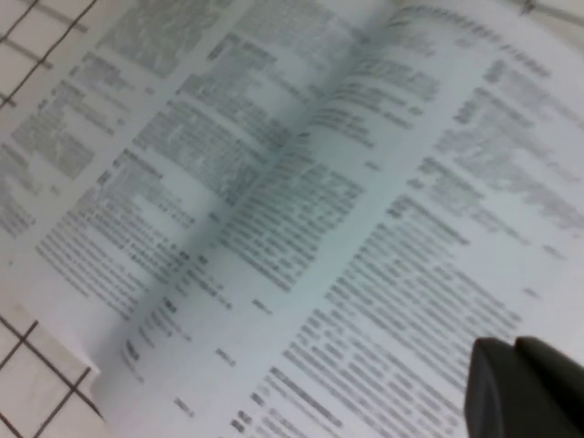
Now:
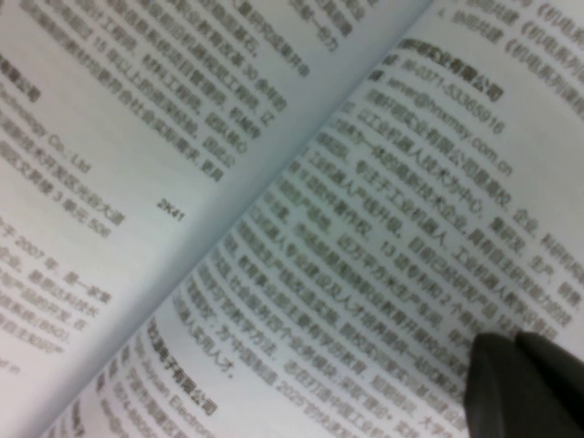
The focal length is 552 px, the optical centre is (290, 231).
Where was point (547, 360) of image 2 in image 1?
on the gripper
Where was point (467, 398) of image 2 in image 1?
on the gripper
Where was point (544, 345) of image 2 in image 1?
on the gripper
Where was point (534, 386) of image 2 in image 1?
on the gripper
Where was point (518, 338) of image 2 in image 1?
on the gripper
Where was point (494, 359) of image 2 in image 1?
on the gripper
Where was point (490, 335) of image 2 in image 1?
on the gripper
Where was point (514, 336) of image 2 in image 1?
on the gripper
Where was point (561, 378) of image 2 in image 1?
on the gripper
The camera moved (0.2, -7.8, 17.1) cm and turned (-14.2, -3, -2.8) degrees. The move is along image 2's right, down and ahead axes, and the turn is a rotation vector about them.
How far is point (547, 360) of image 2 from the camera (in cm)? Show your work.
Match in image 1: it moves with the camera, so can't triangulate
Depth by eye ≈ 10.2 cm
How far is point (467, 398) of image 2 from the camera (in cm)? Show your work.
Match in image 1: it moves with the camera, so can't triangulate
Depth by eye ≈ 11.8 cm
